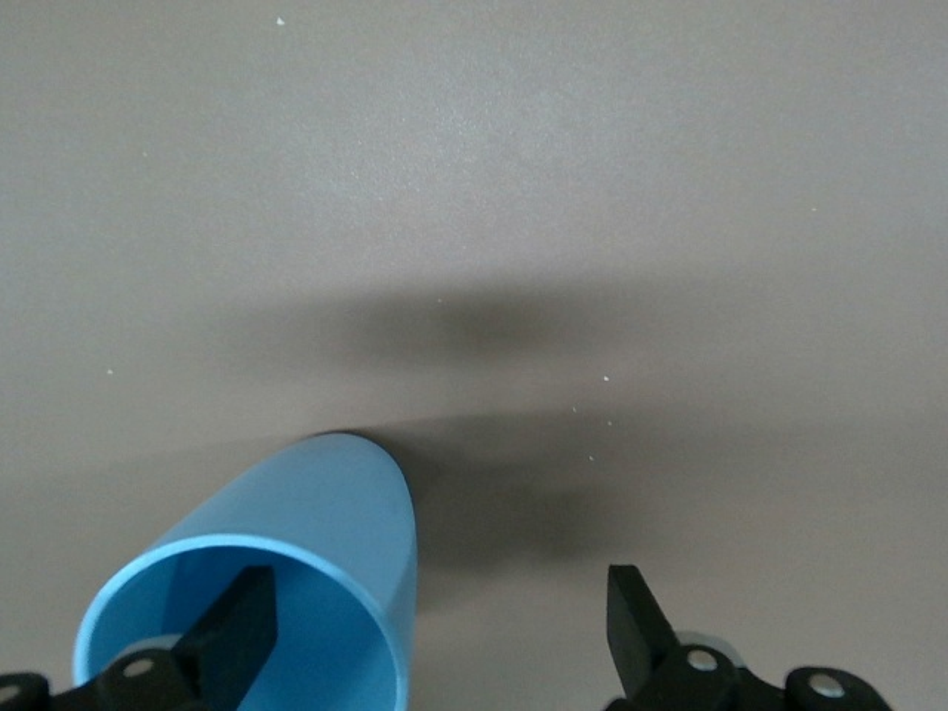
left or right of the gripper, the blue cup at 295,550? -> left
